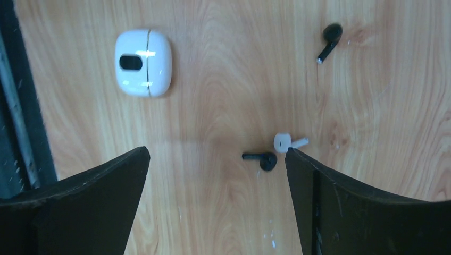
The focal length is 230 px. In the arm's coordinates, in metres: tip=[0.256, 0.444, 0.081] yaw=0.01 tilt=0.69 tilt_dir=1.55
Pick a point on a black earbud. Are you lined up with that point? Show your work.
Black earbud: pixel (332, 33)
Spot straight below the gripper: (216, 133)
Offset right in the picture ≈ 0.096 m
Offset up in the picture ≈ 0.084 m
Picture right, in the arm's axes = (cos(yaw), sin(yaw)) = (cos(0.01), sin(0.01)) = (1.000, 0.010)
Picture up, in the arm's axes = (-sin(yaw), cos(yaw)) = (-0.010, 1.000)
Move = offset right × picture right + offset up × picture up = 0.096 × (1.000, 0.010) + 0.084 × (-0.010, 1.000) = (0.095, 0.085) m
Goal = tip + move = (0.256, 0.444) + (0.095, 0.085) = (0.351, 0.529) m
Length of the move = √(0.095² + 0.085²) = 0.127 m
Lined up (within 0.02 m)? 0.127 ≥ 0.02, so no
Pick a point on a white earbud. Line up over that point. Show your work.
White earbud: pixel (282, 141)
Spot straight below the gripper: (216, 133)
Offset right in the picture ≈ 0.060 m
Offset up in the picture ≈ -0.007 m
Picture right, in the arm's axes = (cos(yaw), sin(yaw)) = (cos(0.01), sin(0.01)) = (1.000, 0.010)
Picture up, in the arm's axes = (-sin(yaw), cos(yaw)) = (-0.010, 1.000)
Move = offset right × picture right + offset up × picture up = 0.060 × (1.000, 0.010) + (-0.007) × (-0.010, 1.000) = (0.060, -0.006) m
Goal = tip + move = (0.256, 0.444) + (0.060, -0.006) = (0.316, 0.438) m
Length of the move = √(0.060² + (-0.006)²) = 0.060 m
Already lined up (within 0.02 m)? 0.060 ≥ 0.02, so no
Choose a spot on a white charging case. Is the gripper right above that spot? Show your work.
White charging case: pixel (143, 56)
Spot straight below the gripper: (216, 133)
Offset right in the picture ≈ -0.054 m
Offset up in the picture ≈ 0.067 m
Picture right, in the arm's axes = (cos(yaw), sin(yaw)) = (cos(0.01), sin(0.01)) = (1.000, 0.010)
Picture up, in the arm's axes = (-sin(yaw), cos(yaw)) = (-0.010, 1.000)
Move = offset right × picture right + offset up × picture up = -0.054 × (1.000, 0.010) + 0.067 × (-0.010, 1.000) = (-0.055, 0.066) m
Goal = tip + move = (0.256, 0.444) + (-0.055, 0.066) = (0.201, 0.510) m
Length of the move = √((-0.055)² + 0.066²) = 0.086 m
Lined up (within 0.02 m)? 0.086 ≥ 0.02, so no
